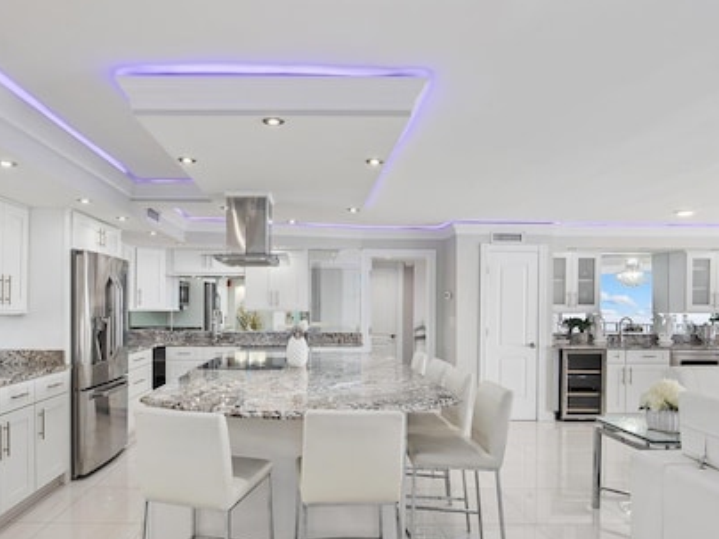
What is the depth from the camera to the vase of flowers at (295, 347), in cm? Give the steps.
Edges: (300, 321), (296, 368)
Physical size across the line of sight ≈ 33.7 cm
Size in pixels = sqrt((300 - 296)^2 + (368 - 321)^2) = 47 px
Focal length ≈ 540 px
Distance = focal length * physical size / size in pixels = 540 * 33.7 / 47 = 387.2 cm
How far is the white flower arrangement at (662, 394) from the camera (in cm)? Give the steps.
Edges: (641, 396), (680, 396)
Physical size across the line of sight ≈ 24.3 cm
Size in pixels = 680 - 641 = 39 px
Distance = focal length * physical size / size in pixels = 540 * 24.3 / 39 = 336.5 cm
